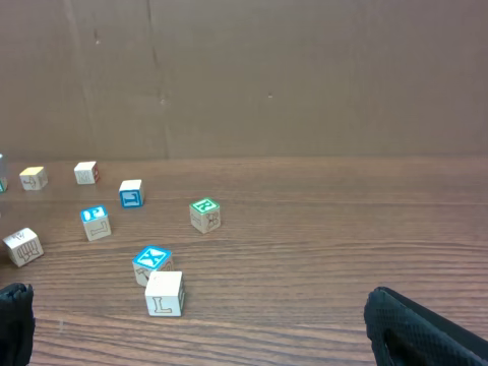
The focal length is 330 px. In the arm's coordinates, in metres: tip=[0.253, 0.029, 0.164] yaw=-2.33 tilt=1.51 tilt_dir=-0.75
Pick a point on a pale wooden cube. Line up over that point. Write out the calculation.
Pale wooden cube: at (165, 289)
Going straight down, the gripper lands: below the picture
Error right in the picture ≈ -0.051 m
Error up in the picture ≈ 0.151 m
Picture right, in the arm's axes = (cos(yaw), sin(yaw)) = (cos(-2.33), sin(-2.33)) = (-0.688, -0.725)
Picture up, in the arm's axes = (-sin(yaw), cos(yaw)) = (0.725, -0.688)
Move = error right × picture right + error up × picture up = -0.051 × (-0.688, -0.725) + 0.151 × (0.725, -0.688) = (0.145, -0.067) m
Goal = tip + move = (0.253, 0.029) + (0.145, -0.067) = (0.398, -0.038) m
Distance to move = √(0.145² + (-0.067)²) = 0.160 m
Lined up before moving (within 0.02 m)? 0.160 ≥ 0.02, so no
